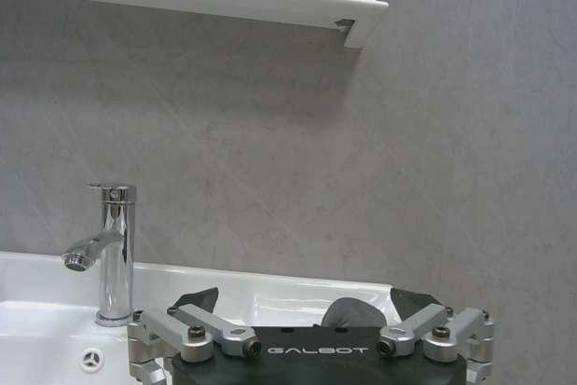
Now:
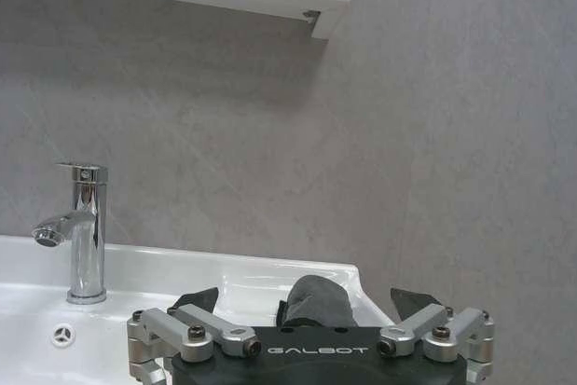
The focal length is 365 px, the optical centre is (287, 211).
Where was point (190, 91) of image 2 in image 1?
[219, 106]
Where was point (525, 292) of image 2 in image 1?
out of view
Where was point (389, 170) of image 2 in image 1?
[427, 184]
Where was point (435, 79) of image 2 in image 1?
[477, 87]
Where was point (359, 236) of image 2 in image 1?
[395, 254]
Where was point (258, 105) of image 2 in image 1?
[289, 119]
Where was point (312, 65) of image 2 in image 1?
[345, 76]
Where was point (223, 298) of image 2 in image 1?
[253, 320]
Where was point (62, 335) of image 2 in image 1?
[91, 359]
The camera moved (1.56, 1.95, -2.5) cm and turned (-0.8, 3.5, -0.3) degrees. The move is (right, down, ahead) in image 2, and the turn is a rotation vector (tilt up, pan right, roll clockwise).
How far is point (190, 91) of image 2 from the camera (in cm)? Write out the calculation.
Same point in image 1: (219, 106)
Lens distortion: small
Corrected for the turn = (219, 106) rotated by (0.8, -3.5, 0.3) degrees = (196, 99)
Parallax in y = 99 - 91 = 8 px, too small to triangulate
Estimated depth ~ 57.2 cm
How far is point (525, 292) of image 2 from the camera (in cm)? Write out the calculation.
Same point in image 1: out of view, so can't triangulate
Estimated depth ~ 66.1 cm
